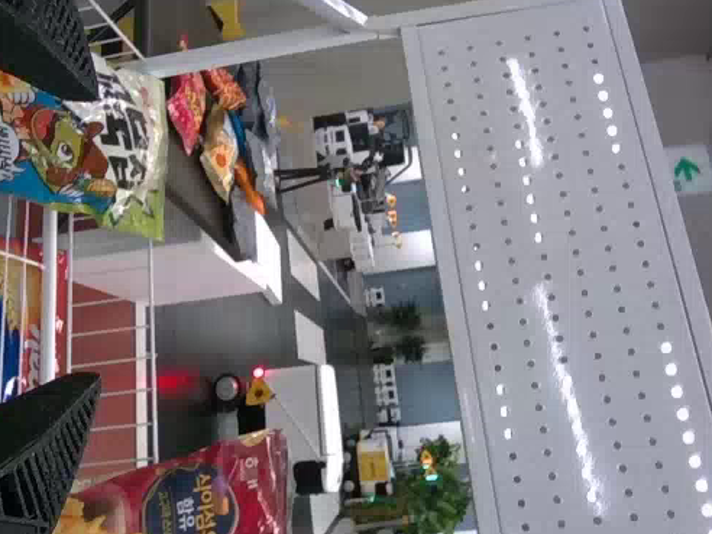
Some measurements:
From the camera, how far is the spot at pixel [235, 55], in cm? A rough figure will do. Approx. 51 centimeters.
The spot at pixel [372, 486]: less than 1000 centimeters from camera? Yes.
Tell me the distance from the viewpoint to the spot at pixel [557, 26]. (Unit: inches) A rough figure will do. Approx. 19 inches.
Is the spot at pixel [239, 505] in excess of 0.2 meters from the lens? Yes.
